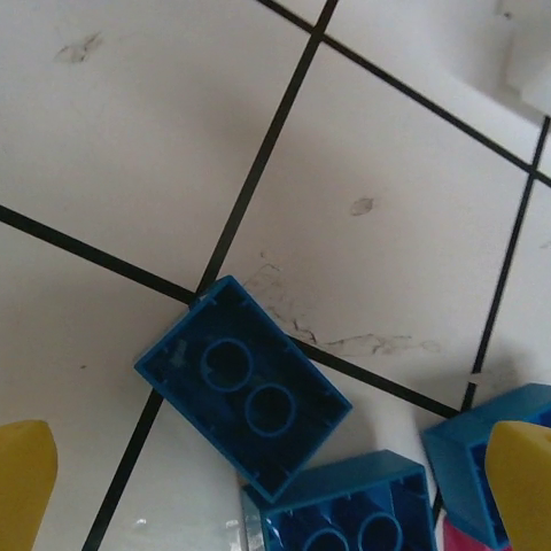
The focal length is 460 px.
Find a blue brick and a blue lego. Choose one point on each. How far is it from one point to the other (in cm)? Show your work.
Blue brick: at (365, 502), depth ≈ 12.4 cm
Blue lego: at (225, 366), depth ≈ 11.6 cm
Difference in the image plane ≈ 5.4 cm
Depth difference = 12.4 - 11.6 = 0.8 cm
Straight-line distance = √(difference in the image plane² + depth difference²) = √(5.4² + 0.8²) = 5.5 cm
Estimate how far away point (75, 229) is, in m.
0.125
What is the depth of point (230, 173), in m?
0.140
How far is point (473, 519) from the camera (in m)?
0.133
